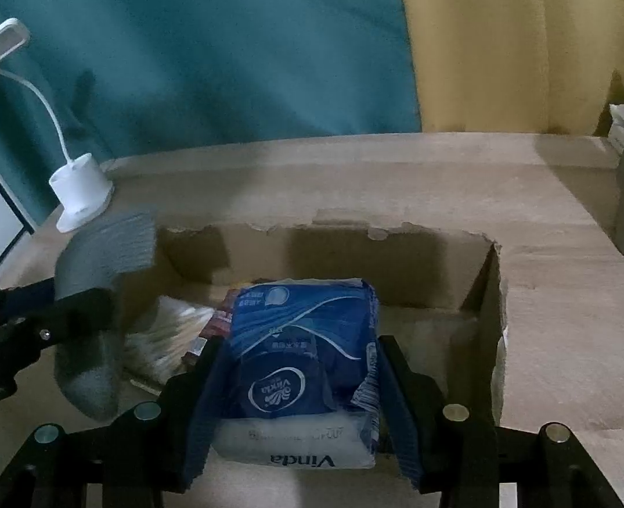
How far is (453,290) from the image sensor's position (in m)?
0.214

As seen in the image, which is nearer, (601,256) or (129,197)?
(601,256)

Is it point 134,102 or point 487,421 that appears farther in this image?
point 134,102

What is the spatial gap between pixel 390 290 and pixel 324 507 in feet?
0.470

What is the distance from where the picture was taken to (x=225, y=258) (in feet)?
0.874

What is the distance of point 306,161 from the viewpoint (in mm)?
425

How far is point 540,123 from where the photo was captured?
0.350 meters

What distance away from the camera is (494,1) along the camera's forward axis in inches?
9.91

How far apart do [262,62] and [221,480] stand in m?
0.428

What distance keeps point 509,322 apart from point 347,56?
0.324 m

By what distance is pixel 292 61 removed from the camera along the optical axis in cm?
38.3

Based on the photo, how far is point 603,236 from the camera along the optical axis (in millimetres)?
234

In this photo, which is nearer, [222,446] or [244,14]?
[222,446]

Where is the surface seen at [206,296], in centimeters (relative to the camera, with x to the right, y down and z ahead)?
(-8.9, 3.6, 29.2)

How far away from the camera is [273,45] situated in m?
0.369

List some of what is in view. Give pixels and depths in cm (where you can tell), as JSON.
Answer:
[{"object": "box", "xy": [486, 288]}, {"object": "blue Vinda tissue pack", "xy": [300, 351], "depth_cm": 11.6}, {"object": "sock", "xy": [96, 253], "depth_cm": 15.8}]

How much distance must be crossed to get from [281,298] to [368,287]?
0.109 feet

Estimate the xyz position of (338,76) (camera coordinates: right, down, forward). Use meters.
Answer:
(0.033, -0.211, 0.388)
